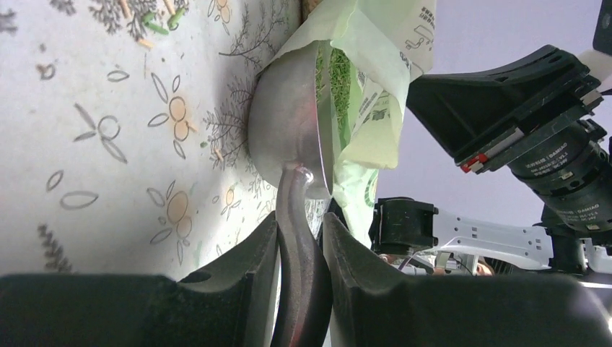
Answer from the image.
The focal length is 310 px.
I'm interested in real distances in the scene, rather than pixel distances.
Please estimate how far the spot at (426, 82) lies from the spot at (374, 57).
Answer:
9.1 cm
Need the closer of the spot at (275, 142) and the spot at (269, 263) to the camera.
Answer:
the spot at (269, 263)
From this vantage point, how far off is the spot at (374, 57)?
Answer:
17.4 cm
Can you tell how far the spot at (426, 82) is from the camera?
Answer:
24.6 cm
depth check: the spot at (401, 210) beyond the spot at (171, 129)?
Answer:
yes
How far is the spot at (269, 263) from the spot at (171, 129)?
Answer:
5.9 cm
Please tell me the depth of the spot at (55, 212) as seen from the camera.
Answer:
7.2 cm
